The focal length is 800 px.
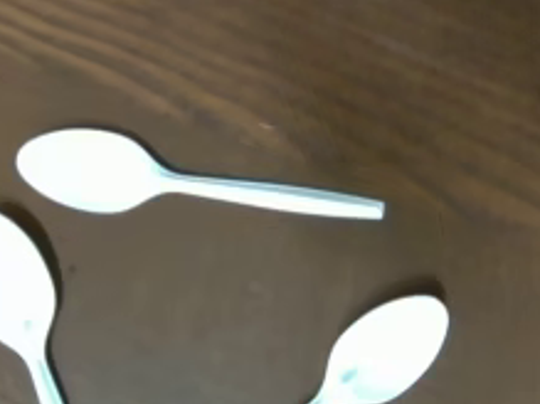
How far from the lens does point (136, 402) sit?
1.181 feet

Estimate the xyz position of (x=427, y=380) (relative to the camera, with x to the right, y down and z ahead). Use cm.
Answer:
(7.3, 8.2, 36.1)

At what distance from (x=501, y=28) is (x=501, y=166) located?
0.069 m

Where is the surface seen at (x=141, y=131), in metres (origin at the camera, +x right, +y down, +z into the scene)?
(-0.061, -0.032, 0.387)

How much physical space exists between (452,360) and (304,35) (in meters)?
0.170

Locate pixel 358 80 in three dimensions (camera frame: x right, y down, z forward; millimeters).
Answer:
(43, -57, 392)

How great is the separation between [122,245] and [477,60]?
19.1 centimetres

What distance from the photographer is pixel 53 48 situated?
396 millimetres

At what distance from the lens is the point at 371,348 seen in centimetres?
35.6

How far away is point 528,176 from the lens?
382mm

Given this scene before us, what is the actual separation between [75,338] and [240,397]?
0.081 metres

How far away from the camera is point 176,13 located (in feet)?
1.312

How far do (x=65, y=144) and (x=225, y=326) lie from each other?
0.112 m

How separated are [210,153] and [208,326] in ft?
0.268

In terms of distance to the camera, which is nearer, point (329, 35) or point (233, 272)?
point (233, 272)

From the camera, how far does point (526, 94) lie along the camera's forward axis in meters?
0.390

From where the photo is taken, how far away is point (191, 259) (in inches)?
14.72

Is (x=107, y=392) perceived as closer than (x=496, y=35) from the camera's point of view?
Yes

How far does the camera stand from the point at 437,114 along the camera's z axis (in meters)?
0.388

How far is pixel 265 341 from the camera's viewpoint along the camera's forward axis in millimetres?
366
